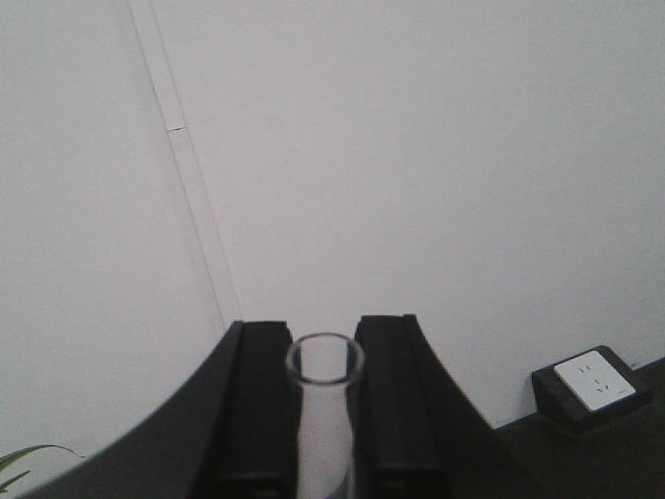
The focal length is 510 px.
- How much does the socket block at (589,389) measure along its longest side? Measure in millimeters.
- 159 millimeters
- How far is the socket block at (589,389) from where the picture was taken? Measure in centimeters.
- 80.3 centimeters
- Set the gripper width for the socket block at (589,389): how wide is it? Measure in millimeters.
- 109 millimeters
